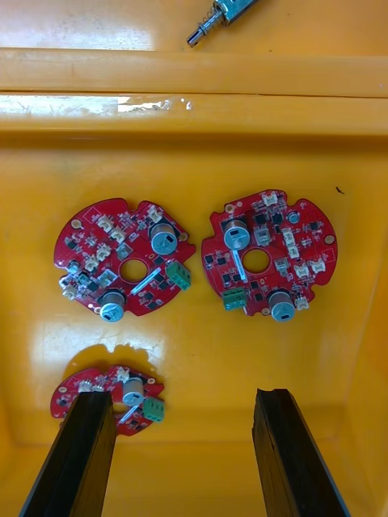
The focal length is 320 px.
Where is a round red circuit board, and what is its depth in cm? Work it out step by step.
Position in the image: (99, 241)
Opposite edges: (54, 252), (184, 260)
Span in the image = sqrt((184 - 54)^2 + (260 - 252)^2) = 130 px
True span ≈ 8.7 cm
Depth = focal length * true span / span in the image = 320 * 8.7 / 130 = 21.4 cm
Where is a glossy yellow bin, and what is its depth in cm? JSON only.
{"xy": [80, 105], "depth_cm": 13.3}
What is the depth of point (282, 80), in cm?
13.2
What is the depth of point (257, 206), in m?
0.205
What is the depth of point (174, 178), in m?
0.207
